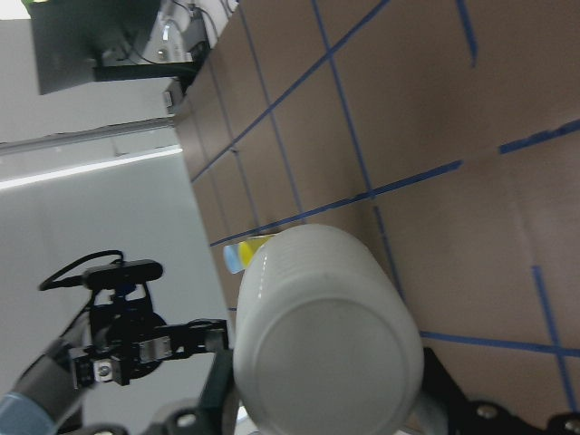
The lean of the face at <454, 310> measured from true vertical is 90°.
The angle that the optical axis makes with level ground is 28°.
